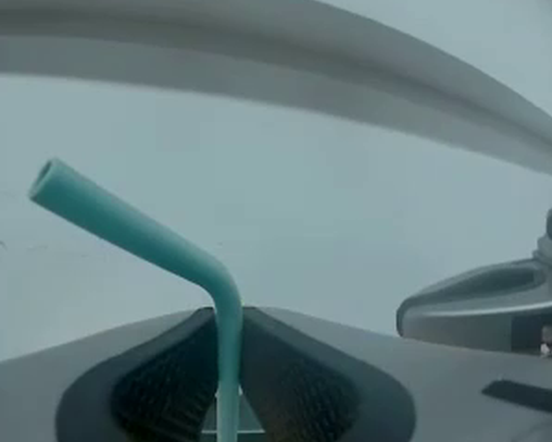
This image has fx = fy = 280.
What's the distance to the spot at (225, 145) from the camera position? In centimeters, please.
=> 53.6
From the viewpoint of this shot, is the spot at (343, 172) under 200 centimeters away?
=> Yes
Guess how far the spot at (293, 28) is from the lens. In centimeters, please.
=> 51.9
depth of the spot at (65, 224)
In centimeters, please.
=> 42.9
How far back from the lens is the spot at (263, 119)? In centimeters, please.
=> 56.5
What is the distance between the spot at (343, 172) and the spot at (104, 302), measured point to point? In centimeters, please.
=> 57.5
